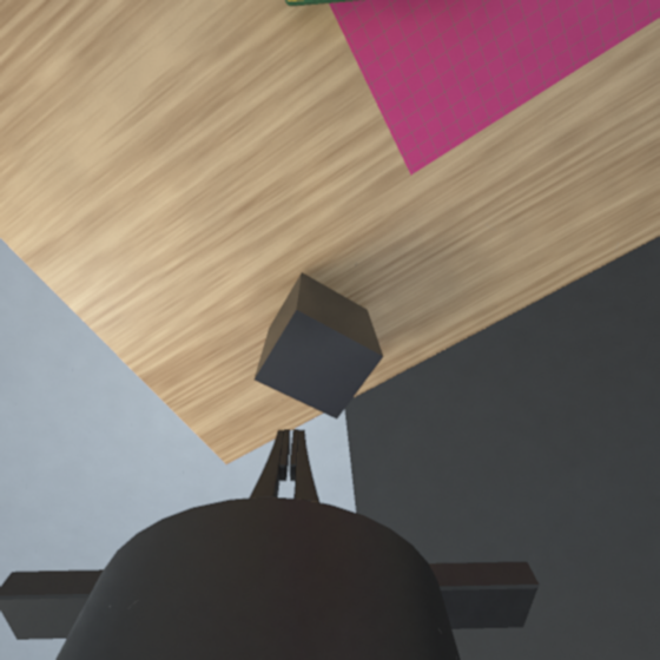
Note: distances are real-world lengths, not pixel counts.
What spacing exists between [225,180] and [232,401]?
164 mm

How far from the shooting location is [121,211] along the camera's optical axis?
23.4cm

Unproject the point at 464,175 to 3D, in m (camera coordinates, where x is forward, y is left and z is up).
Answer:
(0.231, -0.084, 0.097)

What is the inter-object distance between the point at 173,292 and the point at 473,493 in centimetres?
43.5

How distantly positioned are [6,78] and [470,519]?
0.566 metres

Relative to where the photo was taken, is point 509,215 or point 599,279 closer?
point 509,215

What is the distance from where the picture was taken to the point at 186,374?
0.284 metres

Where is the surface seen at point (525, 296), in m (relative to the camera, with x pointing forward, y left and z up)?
(0.266, -0.140, 0.024)

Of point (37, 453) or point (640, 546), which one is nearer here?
point (640, 546)

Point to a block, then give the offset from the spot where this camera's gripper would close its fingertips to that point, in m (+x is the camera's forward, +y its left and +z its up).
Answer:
(318, 348), offset (0.063, -0.008, 0.029)

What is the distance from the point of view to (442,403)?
25.07 inches

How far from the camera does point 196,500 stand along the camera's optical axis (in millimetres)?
1436

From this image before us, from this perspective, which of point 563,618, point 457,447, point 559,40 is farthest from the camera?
point 457,447

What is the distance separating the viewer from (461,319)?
0.272 meters

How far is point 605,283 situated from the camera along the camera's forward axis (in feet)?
2.144

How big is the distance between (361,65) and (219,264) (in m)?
0.145

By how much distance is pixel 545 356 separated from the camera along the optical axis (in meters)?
0.594

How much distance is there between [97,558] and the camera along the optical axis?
1555 mm
